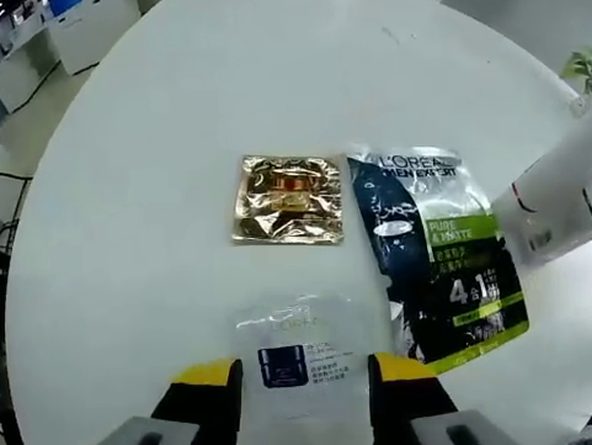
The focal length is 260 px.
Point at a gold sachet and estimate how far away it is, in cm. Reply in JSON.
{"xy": [288, 197], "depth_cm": 15.6}
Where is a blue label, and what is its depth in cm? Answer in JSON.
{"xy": [284, 367], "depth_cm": 12.1}
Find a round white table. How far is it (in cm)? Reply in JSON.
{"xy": [140, 237], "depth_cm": 14.0}
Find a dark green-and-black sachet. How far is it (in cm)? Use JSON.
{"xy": [442, 255], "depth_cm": 14.6}
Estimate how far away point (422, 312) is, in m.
0.132
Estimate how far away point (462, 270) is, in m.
0.143
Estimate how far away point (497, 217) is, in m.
0.163
